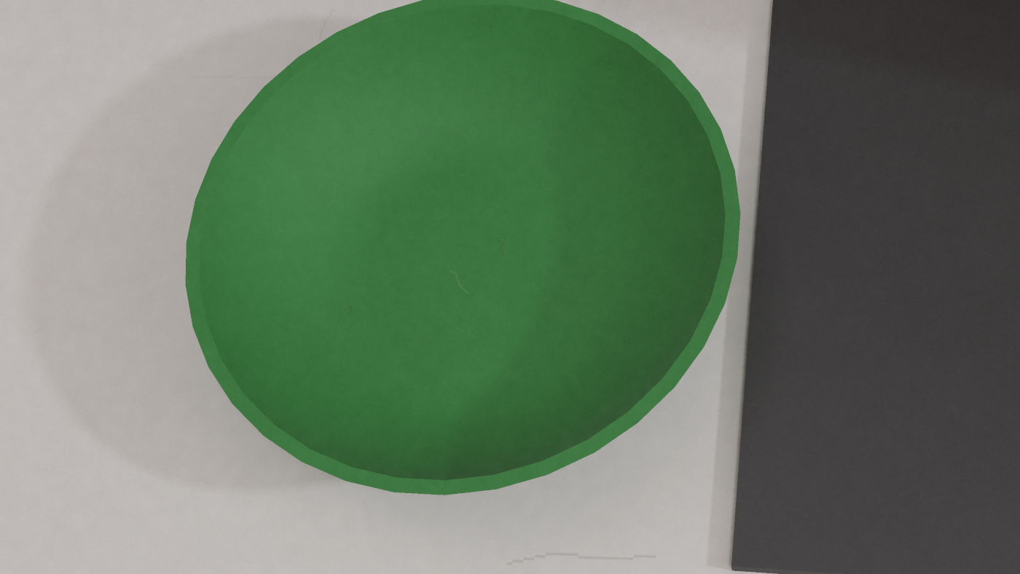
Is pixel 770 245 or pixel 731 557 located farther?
pixel 770 245

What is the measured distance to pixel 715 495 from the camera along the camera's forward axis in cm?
37.4

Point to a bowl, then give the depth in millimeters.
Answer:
(462, 244), 403 millimeters

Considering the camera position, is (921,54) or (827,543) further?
(921,54)

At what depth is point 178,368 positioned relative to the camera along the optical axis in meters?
0.406

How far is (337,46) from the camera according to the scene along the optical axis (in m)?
0.406

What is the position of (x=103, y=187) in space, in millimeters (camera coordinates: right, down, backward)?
(-93, -23, -430)

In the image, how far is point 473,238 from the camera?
0.403 meters

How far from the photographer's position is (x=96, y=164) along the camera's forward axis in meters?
0.433

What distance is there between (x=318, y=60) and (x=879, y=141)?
122 mm

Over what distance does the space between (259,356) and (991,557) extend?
15.1 cm

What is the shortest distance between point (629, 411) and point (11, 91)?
0.181 meters

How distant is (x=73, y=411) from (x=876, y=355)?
0.171 metres

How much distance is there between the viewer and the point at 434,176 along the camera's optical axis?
1.351ft

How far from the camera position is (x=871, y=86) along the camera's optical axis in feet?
1.330

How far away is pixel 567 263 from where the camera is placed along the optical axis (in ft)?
1.303

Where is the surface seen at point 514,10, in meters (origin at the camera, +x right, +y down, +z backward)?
(0.001, -0.060, -0.404)
